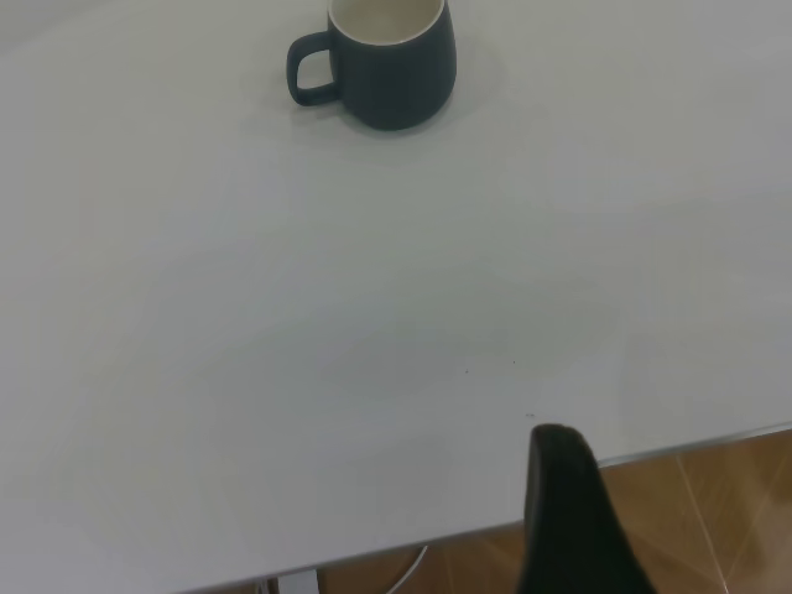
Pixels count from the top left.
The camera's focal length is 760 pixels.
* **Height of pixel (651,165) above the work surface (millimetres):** 0
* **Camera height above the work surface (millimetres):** 459
